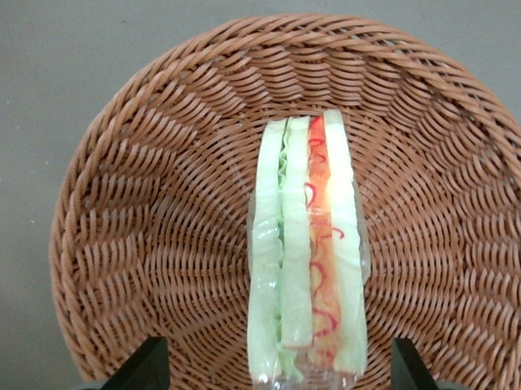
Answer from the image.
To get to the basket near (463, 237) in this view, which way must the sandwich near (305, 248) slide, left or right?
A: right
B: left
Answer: A
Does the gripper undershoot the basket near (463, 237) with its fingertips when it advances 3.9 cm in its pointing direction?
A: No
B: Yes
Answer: B
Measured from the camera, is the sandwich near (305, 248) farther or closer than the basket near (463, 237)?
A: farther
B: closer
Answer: B
